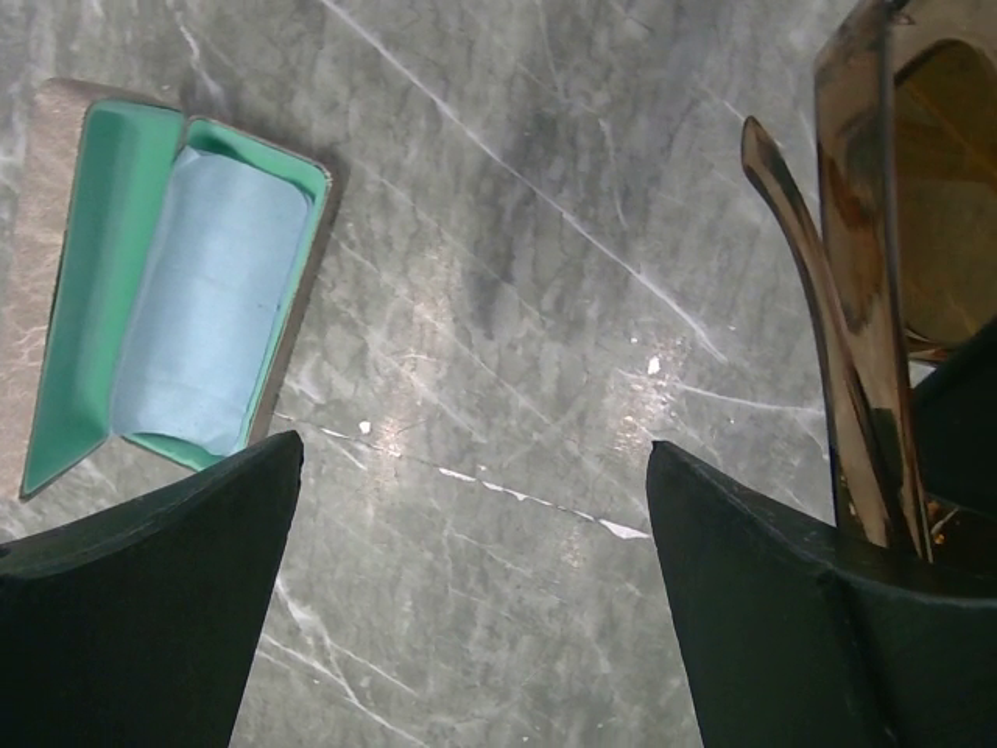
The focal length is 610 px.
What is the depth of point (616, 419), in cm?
29.2
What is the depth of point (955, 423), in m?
0.095
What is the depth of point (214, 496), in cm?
10.4
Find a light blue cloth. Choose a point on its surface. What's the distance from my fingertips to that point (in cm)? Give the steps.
Where the fingertips would meet: at (472, 450), depth ≈ 14.9 cm
Light blue cloth: at (226, 245), depth ≈ 27.2 cm
Forward = object depth - fingertip depth = 27.2 - 14.9 = 12.3 cm
Right of the fingertips ≈ -11.5 cm
Down from the fingertips ≈ -7.7 cm
Straight-line distance = √(forward² + right² + down²) = √(12.3² + (-11.5)² + (-7.7)²) = 18.5 cm
